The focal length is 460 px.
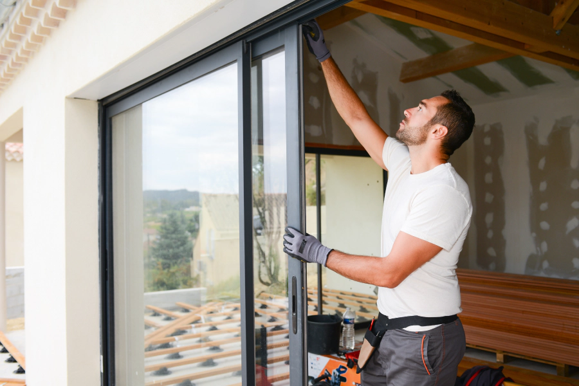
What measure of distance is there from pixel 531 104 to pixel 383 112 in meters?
1.81

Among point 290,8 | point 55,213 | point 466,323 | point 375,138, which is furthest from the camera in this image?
point 466,323

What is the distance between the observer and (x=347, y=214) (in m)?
5.91

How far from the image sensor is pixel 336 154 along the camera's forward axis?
5.28 metres

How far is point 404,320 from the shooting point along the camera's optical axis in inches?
68.6

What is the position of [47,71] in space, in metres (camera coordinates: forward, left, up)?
(3.24, 1.72, 0.86)

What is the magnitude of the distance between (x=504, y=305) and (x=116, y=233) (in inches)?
147

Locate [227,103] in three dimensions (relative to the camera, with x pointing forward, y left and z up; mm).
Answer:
(2314, 315, 453)

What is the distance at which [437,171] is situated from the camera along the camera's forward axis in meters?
1.76

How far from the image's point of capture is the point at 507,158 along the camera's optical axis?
5.85 m

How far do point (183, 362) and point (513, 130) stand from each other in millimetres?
4890

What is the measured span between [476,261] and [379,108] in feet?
8.00

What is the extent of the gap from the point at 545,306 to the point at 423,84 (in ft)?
10.0

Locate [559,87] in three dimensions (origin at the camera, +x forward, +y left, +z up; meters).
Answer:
(5.31, -3.14, 1.23)

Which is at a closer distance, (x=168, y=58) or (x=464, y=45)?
(x=168, y=58)

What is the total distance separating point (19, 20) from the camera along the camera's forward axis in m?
3.05

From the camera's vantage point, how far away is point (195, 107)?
2.71 meters

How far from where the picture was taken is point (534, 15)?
152 inches

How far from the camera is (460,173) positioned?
6.20 metres

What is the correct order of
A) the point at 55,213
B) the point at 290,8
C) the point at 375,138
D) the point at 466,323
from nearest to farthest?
the point at 290,8 → the point at 375,138 → the point at 55,213 → the point at 466,323

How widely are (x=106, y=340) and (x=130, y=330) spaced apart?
22 centimetres

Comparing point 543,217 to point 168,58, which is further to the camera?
point 543,217

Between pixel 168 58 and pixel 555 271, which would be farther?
pixel 555 271
